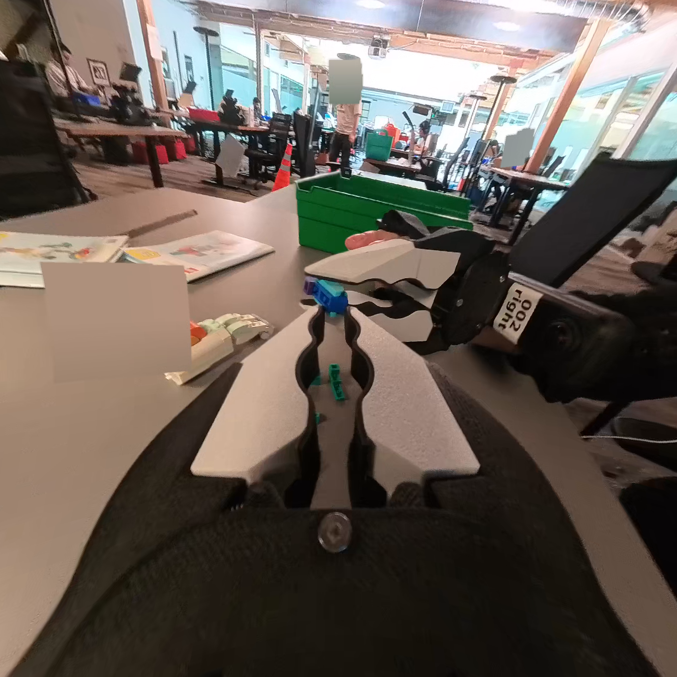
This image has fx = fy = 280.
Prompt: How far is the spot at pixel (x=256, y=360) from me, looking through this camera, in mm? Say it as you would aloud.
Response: ninety-seven millimetres

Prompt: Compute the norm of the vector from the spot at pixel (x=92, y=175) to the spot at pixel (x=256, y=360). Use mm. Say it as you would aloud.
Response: five thousand one hundred seventy-six millimetres

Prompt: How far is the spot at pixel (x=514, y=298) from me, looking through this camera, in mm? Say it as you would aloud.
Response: two hundred thirteen millimetres

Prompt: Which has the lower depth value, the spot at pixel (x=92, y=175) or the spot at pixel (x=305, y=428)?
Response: the spot at pixel (x=305, y=428)

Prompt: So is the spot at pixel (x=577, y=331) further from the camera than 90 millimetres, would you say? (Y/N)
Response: Y

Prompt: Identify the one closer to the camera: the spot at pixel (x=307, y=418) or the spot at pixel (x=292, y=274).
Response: the spot at pixel (x=307, y=418)

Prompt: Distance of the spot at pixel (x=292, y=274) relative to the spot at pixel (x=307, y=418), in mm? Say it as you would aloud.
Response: three hundred sixty-four millimetres

